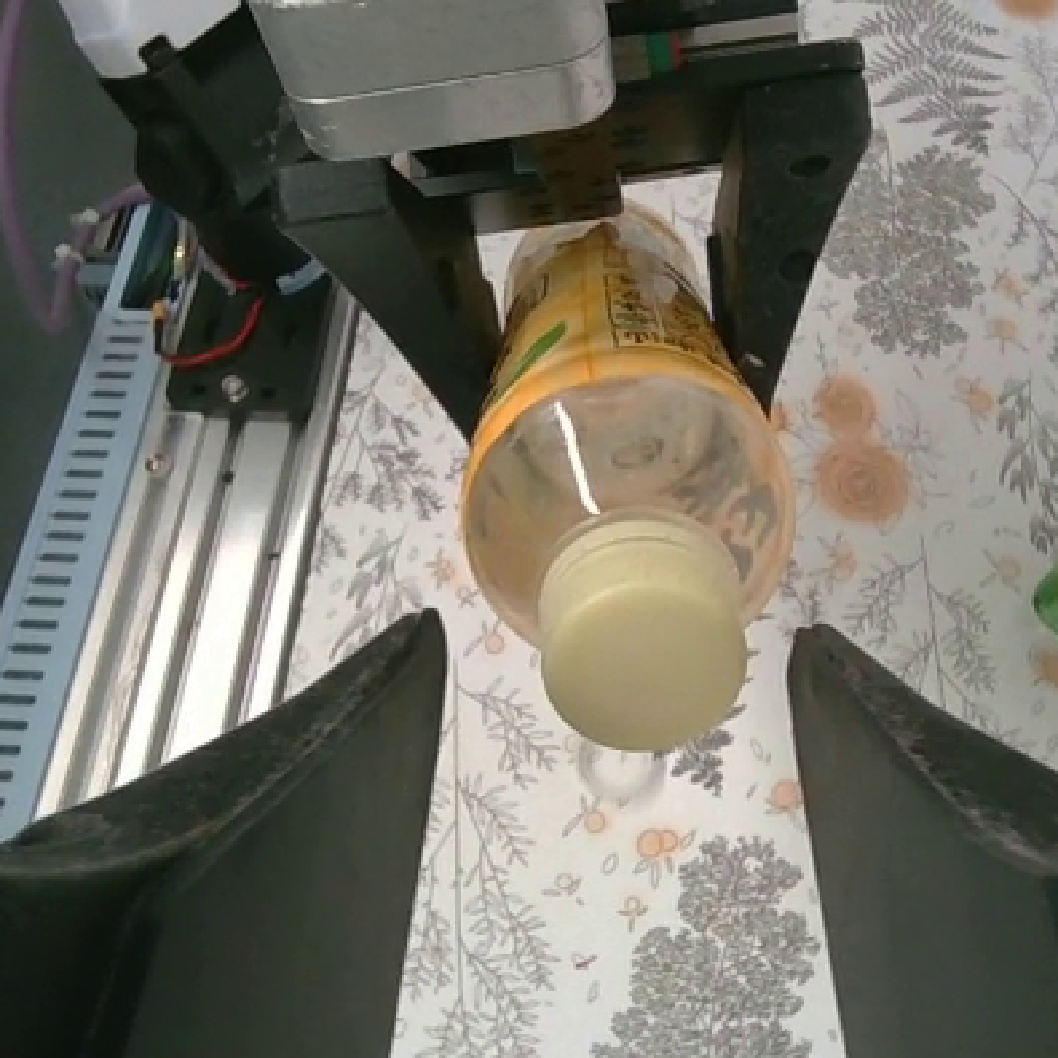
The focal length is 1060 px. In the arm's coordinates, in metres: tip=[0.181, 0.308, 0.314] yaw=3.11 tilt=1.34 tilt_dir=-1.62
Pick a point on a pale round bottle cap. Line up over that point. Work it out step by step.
Pale round bottle cap: pixel (641, 628)
Spot straight below the gripper: (614, 645)
Offset right in the image ≈ 0.004 m
Offset up in the image ≈ 0.001 m
Image right, in the arm's axes = (cos(yaw), sin(yaw)) = (cos(3.11), sin(3.11)) = (-1.000, 0.032)
Image up, in the arm's axes = (-sin(yaw), cos(yaw)) = (-0.032, -1.000)
Move = offset right × image right + offset up × image up = 0.004 × (-1.000, 0.032) + 0.001 × (-0.032, -1.000) = (-0.004, -0.001) m
Target = tip + move = (0.181, 0.308) + (-0.004, -0.001) = (0.177, 0.307) m
Length of the move = √((-0.004)² + (-0.001)²) = 0.004 m
Already lined up (within 0.02 m)? 0.004 < 0.02, so yes
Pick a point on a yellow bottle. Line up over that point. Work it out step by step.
Yellow bottle: pixel (630, 486)
Spot straight below the gripper: (614, 645)
Offset right in the image ≈ 0.003 m
Offset up in the image ≈ 0.034 m
Image right, in the arm's axes = (cos(yaw), sin(yaw)) = (cos(3.11), sin(3.11)) = (-1.000, 0.032)
Image up, in the arm's axes = (-sin(yaw), cos(yaw)) = (-0.032, -1.000)
Move = offset right × image right + offset up × image up = 0.003 × (-1.000, 0.032) + 0.034 × (-0.032, -1.000) = (-0.004, -0.034) m
Target = tip + move = (0.181, 0.308) + (-0.004, -0.034) = (0.177, 0.274) m
Length of the move = √((-0.004)² + (-0.034)²) = 0.034 m
Already lined up (within 0.02 m)? 0.034 ≥ 0.02, so no
